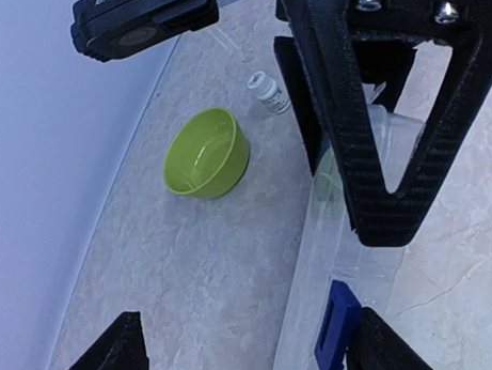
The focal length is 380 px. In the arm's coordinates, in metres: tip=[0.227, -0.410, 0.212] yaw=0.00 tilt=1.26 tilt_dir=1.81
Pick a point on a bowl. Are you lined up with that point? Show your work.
Bowl: at (208, 157)
Where the gripper would land, going straight down: (418, 361)
Gap right in the picture ≈ -0.190 m
Gap up in the picture ≈ 0.273 m
Picture right, in the arm's axes = (cos(yaw), sin(yaw)) = (cos(0.00), sin(0.00)) = (1.000, 0.000)
Picture up, in the arm's axes = (-sin(yaw), cos(yaw)) = (0.000, 1.000)
Move = gap right × picture right + gap up × picture up = -0.190 × (1.000, 0.000) + 0.273 × (0.000, 1.000) = (-0.190, 0.273) m
Target = tip + move = (0.227, -0.410) + (-0.190, 0.273) = (0.037, -0.137) m
Length of the move = √((-0.190)² + 0.273²) = 0.333 m
Lined up (within 0.02 m)? 0.333 ≥ 0.02, so no
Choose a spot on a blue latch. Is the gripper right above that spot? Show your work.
Blue latch: at (343, 311)
Where the gripper would land, going straight down: (418, 361)
Gap right in the picture ≈ 0.025 m (as if seen from straight overhead; perspective puts the point's pixel left of the landing spot)
Gap up in the picture ≈ 0.002 m
Picture right, in the arm's axes = (cos(yaw), sin(yaw)) = (cos(0.00), sin(0.00)) = (1.000, 0.000)
Picture up, in the arm's axes = (-sin(yaw), cos(yaw)) = (0.000, 1.000)
Move = gap right × picture right + gap up × picture up = 0.025 × (1.000, 0.000) + 0.002 × (0.000, 1.000) = (0.025, 0.002) m
Target = tip + move = (0.227, -0.410) + (0.025, 0.002) = (0.252, -0.408) m
Length of the move = √(0.025² + 0.002²) = 0.025 m
Lined up (within 0.02 m)? 0.025 ≥ 0.02, so no
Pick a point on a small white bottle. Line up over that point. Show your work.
Small white bottle: at (265, 87)
Where the gripper would land, going straight down: (418, 361)
Gap right in the picture ≈ -0.079 m
Gap up in the picture ≈ 0.298 m
Picture right, in the arm's axes = (cos(yaw), sin(yaw)) = (cos(0.00), sin(0.00)) = (1.000, 0.000)
Picture up, in the arm's axes = (-sin(yaw), cos(yaw)) = (0.000, 1.000)
Move = gap right × picture right + gap up × picture up = -0.079 × (1.000, 0.000) + 0.298 × (0.000, 1.000) = (-0.079, 0.298) m
Target = tip + move = (0.227, -0.410) + (-0.079, 0.298) = (0.148, -0.112) m
Length of the move = √((-0.079)² + 0.298²) = 0.308 m
Already lined up (within 0.02 m)? 0.308 ≥ 0.02, so no
